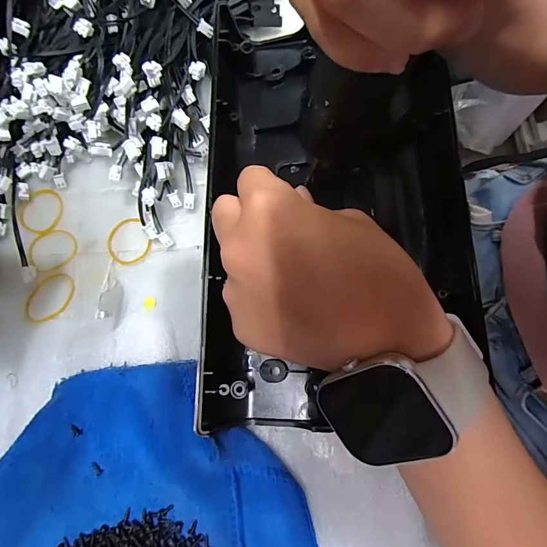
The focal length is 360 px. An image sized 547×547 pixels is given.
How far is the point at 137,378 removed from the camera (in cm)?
20.4

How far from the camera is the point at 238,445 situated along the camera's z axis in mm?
186

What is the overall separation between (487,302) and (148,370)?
0.993ft

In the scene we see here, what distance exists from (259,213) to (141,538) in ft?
0.561

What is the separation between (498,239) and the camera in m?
0.352

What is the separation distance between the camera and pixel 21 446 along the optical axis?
0.183m

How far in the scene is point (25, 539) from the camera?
0.601 feet

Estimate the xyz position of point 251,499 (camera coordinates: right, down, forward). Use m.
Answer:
(-0.011, 0.113, 0.182)

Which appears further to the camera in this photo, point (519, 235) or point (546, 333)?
point (519, 235)

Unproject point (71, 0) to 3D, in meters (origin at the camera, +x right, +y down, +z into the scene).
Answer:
(-0.115, -0.156, 0.208)

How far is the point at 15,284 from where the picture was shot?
8.91 inches

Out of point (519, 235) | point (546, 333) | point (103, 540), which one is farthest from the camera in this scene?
point (519, 235)

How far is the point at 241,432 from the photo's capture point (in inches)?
7.52

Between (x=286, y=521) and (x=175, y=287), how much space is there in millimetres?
140

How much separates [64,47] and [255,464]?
27.3 centimetres

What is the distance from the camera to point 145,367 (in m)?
0.205

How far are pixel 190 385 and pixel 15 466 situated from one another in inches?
3.62

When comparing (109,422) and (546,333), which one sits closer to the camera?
(109,422)

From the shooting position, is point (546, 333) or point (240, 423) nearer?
point (240, 423)

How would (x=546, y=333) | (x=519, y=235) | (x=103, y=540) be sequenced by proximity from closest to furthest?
(x=103, y=540) → (x=546, y=333) → (x=519, y=235)

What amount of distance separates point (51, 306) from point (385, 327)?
7.70 inches

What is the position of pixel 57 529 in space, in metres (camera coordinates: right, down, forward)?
(-0.111, 0.131, 0.187)

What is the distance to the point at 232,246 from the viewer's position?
15.0cm
